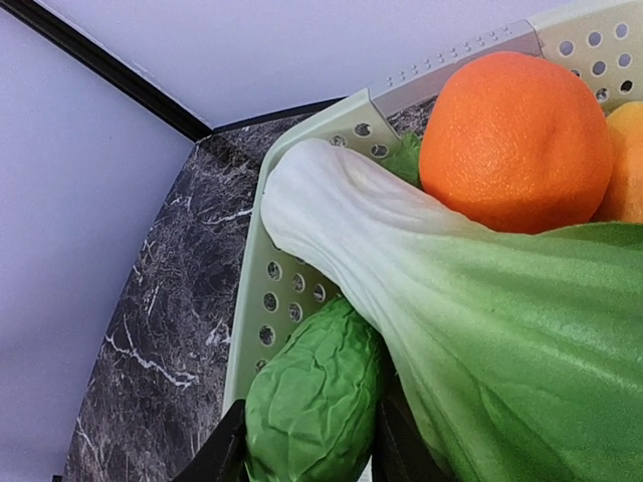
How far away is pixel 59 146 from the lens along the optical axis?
420mm

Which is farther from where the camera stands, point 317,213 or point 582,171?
point 317,213

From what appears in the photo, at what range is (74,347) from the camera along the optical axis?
451mm

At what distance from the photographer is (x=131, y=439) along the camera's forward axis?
0.297 meters

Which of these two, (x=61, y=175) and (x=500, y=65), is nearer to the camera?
(x=500, y=65)

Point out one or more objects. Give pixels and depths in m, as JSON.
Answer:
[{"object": "orange", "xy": [512, 141], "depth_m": 0.082}, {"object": "wrinkled green leafy vegetable", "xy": [316, 398], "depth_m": 0.074}]

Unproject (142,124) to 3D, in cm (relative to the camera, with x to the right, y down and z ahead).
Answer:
(-28.7, -19.9, 51.0)

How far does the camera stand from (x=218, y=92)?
44.2 centimetres

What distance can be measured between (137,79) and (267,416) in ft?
1.863

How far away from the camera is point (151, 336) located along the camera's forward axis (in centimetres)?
34.9

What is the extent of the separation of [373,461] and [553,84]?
0.112 meters

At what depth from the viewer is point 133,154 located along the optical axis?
1.666 ft

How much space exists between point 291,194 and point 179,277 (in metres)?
0.278

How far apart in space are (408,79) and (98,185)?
51.3cm

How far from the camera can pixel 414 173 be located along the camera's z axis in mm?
133

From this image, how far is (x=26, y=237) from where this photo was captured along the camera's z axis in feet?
1.312

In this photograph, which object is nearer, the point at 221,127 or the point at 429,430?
the point at 429,430

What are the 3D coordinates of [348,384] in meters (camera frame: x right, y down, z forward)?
(0.009, 0.035, 0.079)
